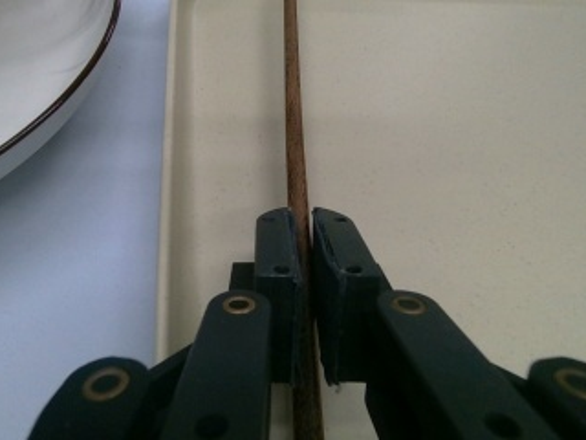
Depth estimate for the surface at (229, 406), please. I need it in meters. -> Around 0.050 meters
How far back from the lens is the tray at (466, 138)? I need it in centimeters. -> Around 15.2 centimeters
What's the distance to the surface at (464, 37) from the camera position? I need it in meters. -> Around 0.185 meters
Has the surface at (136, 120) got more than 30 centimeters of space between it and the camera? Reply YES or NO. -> NO
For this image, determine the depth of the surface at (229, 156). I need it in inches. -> Around 5.1 inches
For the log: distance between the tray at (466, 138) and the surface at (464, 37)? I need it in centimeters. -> Around 6.3 centimeters
